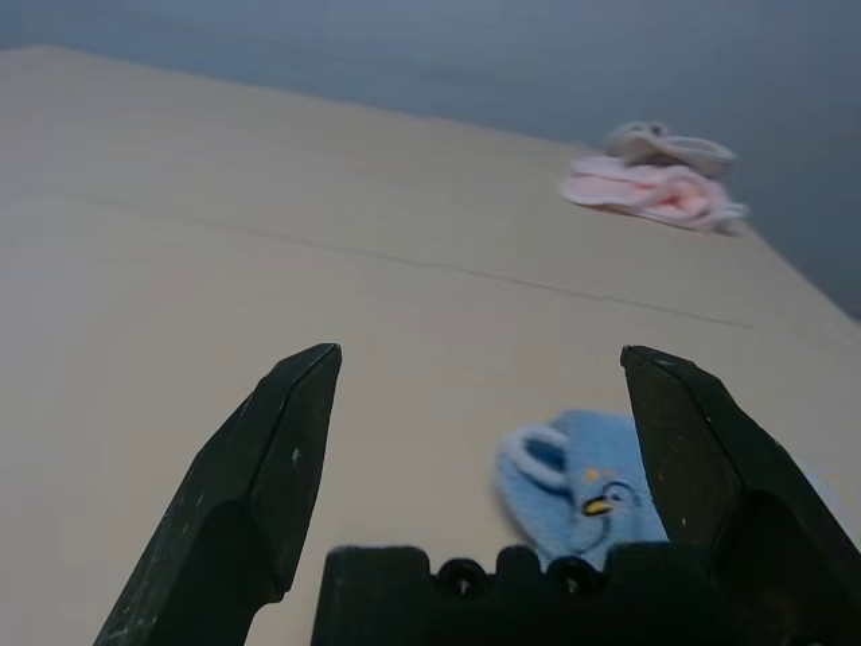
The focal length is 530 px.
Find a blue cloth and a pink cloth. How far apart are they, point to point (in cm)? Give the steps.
Blue cloth: at (572, 477), depth: about 20.9 cm
Pink cloth: at (674, 195), depth: about 62.8 cm
Offset across the image: about 32.0 cm
Depth offset = 62.8 - 20.9 = 41.9 cm
Straight-line distance = sqrt(offset across the image^2 + depth offset^2) = sqrt(32.0^2 + 41.9^2) = 52.7 cm
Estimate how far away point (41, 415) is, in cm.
23.7
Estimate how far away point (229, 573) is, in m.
0.075
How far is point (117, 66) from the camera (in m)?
0.885
